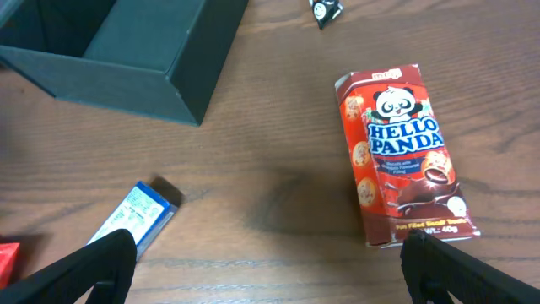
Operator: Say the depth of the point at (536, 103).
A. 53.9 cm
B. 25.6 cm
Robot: B. 25.6 cm
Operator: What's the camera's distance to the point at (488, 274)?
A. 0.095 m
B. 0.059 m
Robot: B. 0.059 m
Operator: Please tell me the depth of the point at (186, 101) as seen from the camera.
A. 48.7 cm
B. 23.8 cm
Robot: B. 23.8 cm
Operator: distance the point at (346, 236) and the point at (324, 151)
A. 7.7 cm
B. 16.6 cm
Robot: A. 7.7 cm
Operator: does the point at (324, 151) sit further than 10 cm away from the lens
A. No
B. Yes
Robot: B. Yes
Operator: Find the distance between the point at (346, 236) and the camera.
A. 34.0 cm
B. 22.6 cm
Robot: B. 22.6 cm
